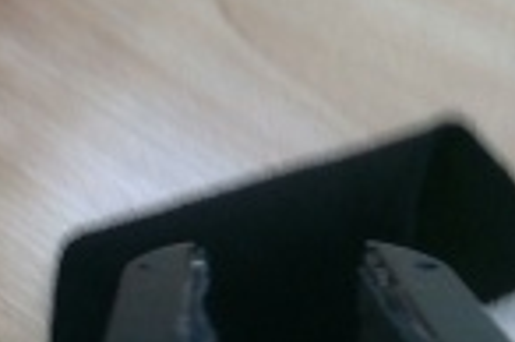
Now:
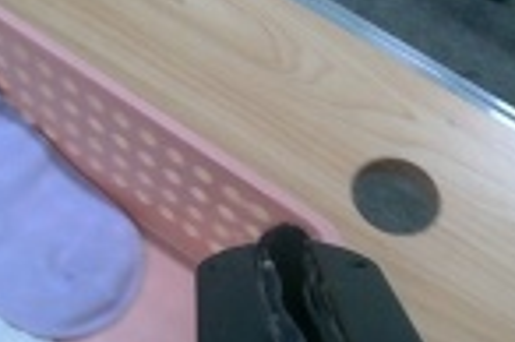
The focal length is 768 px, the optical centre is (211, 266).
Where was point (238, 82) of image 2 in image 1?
out of view
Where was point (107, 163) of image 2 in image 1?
out of view
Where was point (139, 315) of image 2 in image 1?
out of view
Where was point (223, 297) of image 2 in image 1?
on the gripper
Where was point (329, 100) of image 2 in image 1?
out of view
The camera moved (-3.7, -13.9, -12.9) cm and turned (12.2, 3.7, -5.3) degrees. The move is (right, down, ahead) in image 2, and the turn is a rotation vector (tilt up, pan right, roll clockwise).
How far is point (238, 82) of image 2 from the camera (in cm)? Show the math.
Match in image 1: out of view, so can't triangulate
Depth ≈ 44.3 cm
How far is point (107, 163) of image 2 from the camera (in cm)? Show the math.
Match in image 1: out of view, so can't triangulate
Depth ≈ 37.4 cm
